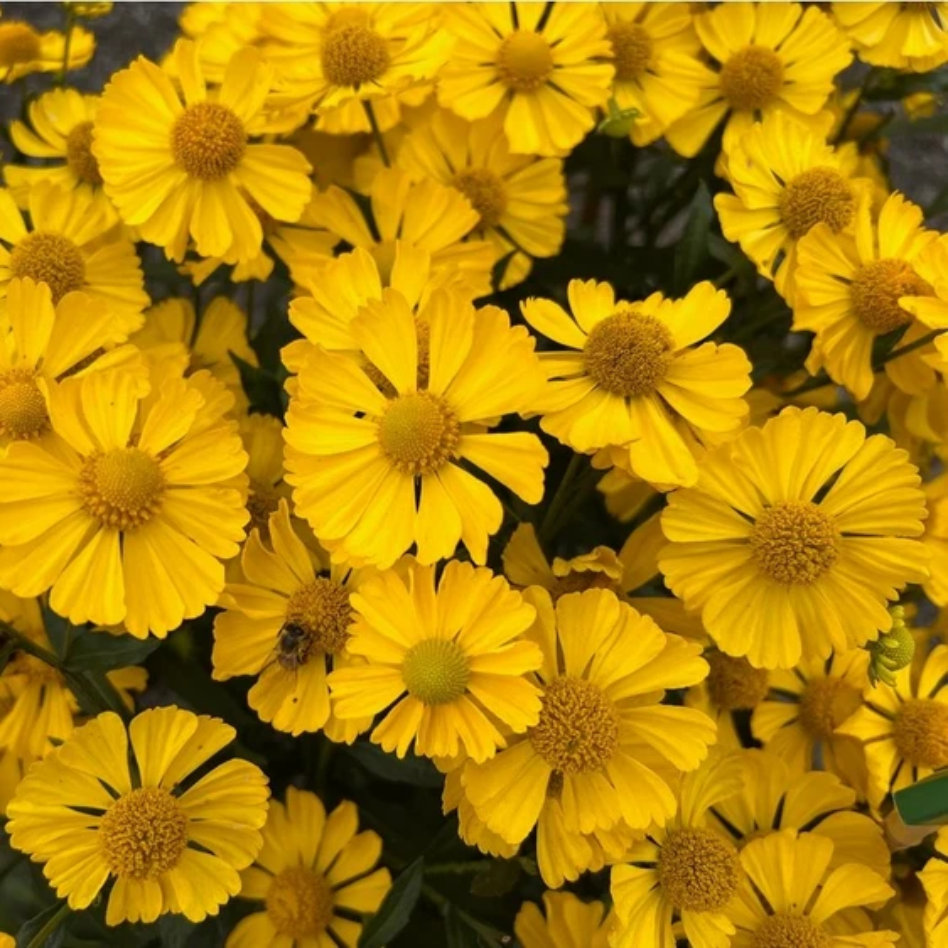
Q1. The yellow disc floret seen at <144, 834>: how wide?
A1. Approx. 0.017 m.

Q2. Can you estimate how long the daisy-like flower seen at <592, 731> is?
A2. Approx. 0.053 m.

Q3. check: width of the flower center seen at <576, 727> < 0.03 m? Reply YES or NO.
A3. YES.

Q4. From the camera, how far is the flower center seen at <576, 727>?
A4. Approx. 0.286 m.

